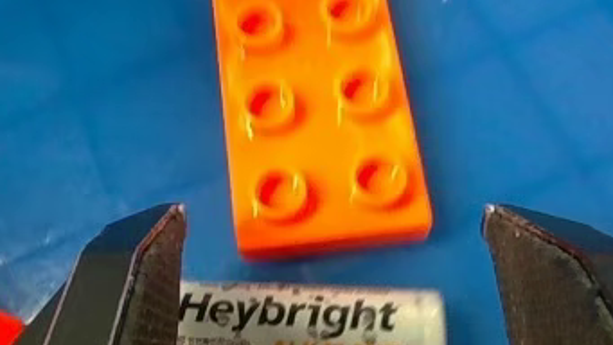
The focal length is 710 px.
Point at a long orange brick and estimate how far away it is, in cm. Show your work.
Location: (320, 85)
Opposite edges: (222, 97), (404, 72)
Apparent size = √((404 - 222)² + (97 - 72)²) = 184 px
Actual size ≈ 3.3 cm
Depth = focal length × actual size / apparent size = 710 × 3.3 / 184 = 12.7 cm
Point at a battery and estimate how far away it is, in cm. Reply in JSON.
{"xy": [308, 335], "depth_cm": 11.1}
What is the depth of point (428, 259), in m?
0.121
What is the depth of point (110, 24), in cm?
15.0
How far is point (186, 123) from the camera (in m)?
0.138
